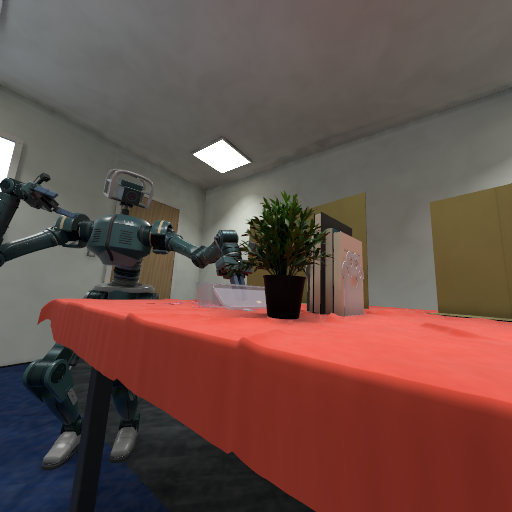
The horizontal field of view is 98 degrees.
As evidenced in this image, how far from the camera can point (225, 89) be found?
6.592 feet

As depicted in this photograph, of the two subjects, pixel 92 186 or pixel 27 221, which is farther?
pixel 92 186

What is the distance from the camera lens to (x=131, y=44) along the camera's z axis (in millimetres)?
1673

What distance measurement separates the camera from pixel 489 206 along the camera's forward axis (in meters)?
0.721

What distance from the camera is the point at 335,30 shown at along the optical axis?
1.520 metres

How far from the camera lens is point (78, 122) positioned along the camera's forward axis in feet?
8.259

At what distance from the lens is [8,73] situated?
1960 millimetres

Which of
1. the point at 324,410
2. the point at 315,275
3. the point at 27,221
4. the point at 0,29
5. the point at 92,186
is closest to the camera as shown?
the point at 324,410

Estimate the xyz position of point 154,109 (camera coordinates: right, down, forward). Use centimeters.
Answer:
(-105.0, -151.6, 227.7)

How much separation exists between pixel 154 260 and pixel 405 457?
3426 millimetres

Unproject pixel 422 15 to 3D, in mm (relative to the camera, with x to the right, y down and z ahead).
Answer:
(1071, -1547, 1416)

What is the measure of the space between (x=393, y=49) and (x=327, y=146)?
111.4 centimetres

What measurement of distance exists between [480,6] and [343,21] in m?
0.810

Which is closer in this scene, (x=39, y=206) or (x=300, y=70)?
(x=39, y=206)

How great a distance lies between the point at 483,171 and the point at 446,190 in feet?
0.890

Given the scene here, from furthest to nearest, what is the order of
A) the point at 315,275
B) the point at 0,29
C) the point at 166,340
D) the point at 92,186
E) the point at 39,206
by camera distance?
the point at 92,186 → the point at 0,29 → the point at 39,206 → the point at 315,275 → the point at 166,340

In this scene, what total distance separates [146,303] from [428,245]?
236.5 centimetres

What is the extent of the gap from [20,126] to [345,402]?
340.4 centimetres

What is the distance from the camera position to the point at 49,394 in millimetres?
927

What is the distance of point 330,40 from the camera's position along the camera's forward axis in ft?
5.186

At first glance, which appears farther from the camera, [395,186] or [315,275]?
[395,186]

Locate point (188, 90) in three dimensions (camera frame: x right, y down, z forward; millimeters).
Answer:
(-625, -1533, 2038)

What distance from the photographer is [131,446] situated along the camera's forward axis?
1.058m
